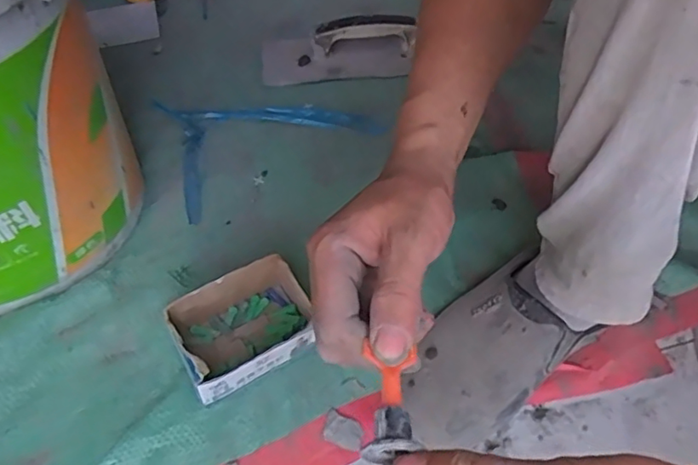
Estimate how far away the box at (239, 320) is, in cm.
51.8
